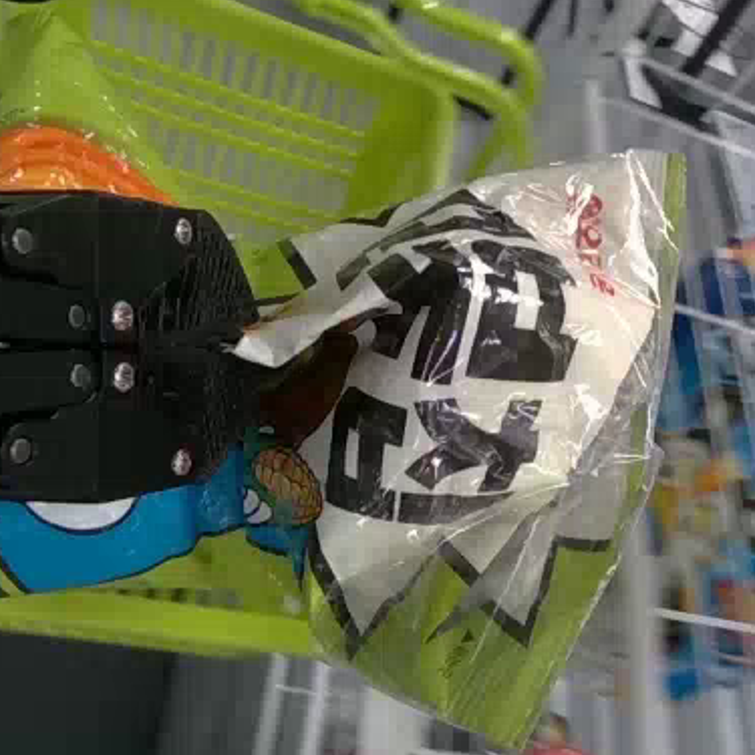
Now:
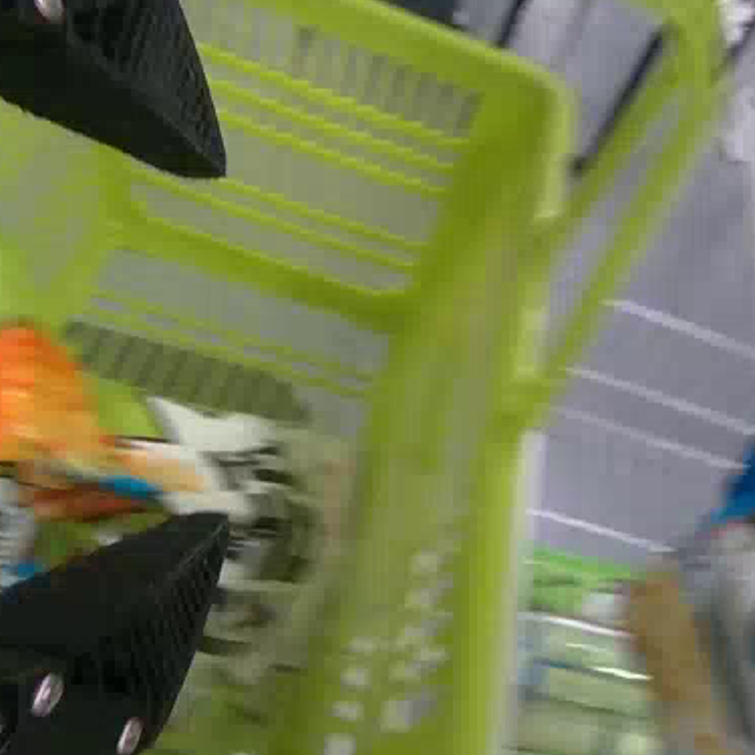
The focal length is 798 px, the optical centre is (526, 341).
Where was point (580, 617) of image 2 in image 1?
hidden
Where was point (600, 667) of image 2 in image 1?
hidden
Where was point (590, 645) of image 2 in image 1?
hidden
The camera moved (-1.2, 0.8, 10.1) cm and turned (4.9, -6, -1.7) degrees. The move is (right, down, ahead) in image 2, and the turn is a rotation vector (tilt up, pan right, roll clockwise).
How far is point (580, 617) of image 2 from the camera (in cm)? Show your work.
Match in image 1: hidden, so can't triangulate
Depth by eye ≈ 71.4 cm
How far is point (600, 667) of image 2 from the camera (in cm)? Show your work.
Match in image 1: hidden, so can't triangulate
Depth by eye ≈ 68.5 cm
